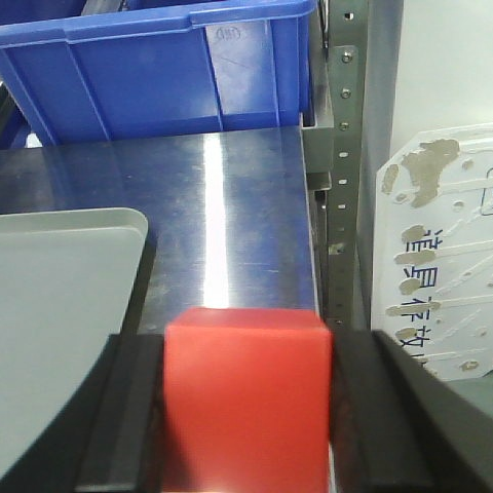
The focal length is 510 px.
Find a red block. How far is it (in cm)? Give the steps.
Position in the image: (247, 372)
Endpoints: (164, 399), (327, 402)
Size in pixels = sqrt((327 - 164)^2 + (402 - 399)^2) = 163 px
Physical size: about 3.1 cm
Distance from the camera = focal length * physical size / size in pixels = 510 * 3.1 / 163 = 9.7 cm
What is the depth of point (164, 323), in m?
0.376
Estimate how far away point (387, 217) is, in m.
0.856
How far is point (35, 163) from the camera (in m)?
0.555
